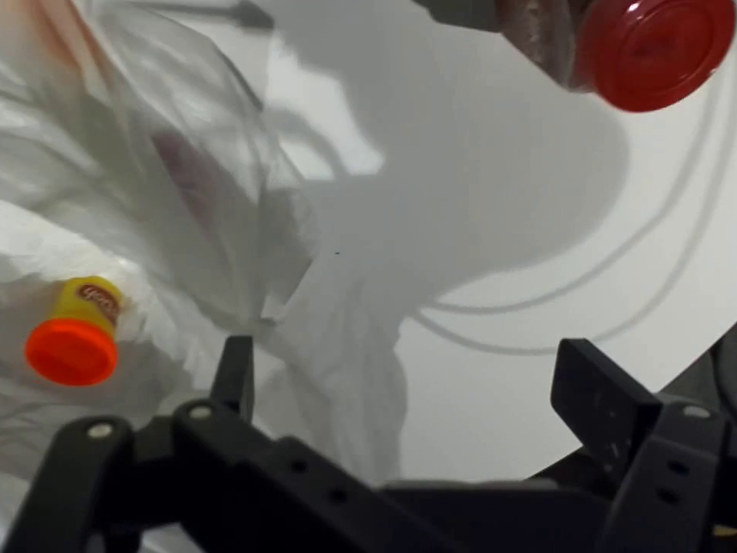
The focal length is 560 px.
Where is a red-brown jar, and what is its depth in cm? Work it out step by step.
Location: (636, 51)
Edges: (526, 55), (724, 55)
Span in the image = 724 - 526 = 198 px
Physical span: about 7.1 cm
Distance from the camera = focal length * physical span / span in the image = 560 * 7.1 / 198 = 20.1 cm
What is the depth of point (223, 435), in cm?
10.7
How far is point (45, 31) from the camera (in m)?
0.23
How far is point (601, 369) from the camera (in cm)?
13.6
